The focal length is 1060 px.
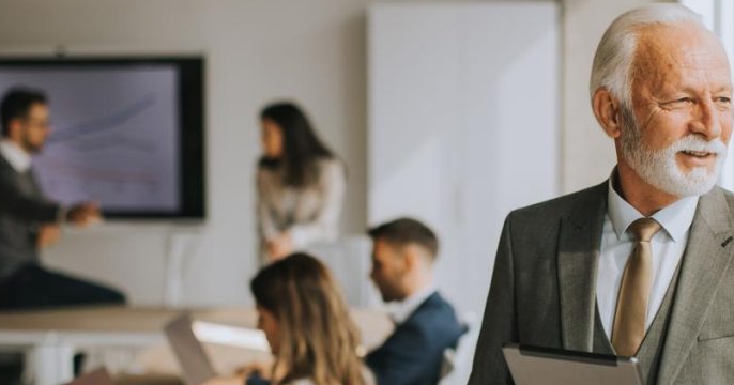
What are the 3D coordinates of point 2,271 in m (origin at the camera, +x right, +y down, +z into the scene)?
(-1.71, 0.37, 5.10)

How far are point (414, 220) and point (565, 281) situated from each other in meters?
1.81

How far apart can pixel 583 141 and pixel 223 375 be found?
2.87 meters

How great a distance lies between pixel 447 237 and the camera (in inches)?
247

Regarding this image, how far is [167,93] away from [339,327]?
478cm

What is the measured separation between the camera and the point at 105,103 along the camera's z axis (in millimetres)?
7142

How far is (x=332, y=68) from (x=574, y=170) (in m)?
1.96

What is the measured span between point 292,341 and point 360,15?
4667 mm

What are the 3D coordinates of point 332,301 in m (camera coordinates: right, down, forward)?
(-0.08, 0.26, 2.55)

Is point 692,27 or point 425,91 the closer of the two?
point 692,27

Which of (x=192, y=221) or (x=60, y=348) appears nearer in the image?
(x=60, y=348)

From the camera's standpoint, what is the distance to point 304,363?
8.17ft

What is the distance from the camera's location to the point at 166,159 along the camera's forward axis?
7.13m

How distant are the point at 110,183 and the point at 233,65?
1144 mm

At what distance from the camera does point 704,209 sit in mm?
1442

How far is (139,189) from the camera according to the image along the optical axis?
7152 millimetres

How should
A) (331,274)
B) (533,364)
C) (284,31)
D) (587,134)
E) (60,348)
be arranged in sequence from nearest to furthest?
(533,364) < (331,274) < (60,348) < (587,134) < (284,31)

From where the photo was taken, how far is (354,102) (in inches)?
274

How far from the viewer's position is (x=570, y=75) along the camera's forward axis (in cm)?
584

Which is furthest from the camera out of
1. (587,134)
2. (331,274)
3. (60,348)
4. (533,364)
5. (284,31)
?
(284,31)

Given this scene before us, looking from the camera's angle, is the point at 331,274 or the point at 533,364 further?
the point at 331,274

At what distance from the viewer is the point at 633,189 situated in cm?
148

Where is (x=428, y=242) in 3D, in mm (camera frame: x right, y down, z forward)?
(190, 154, 3265)
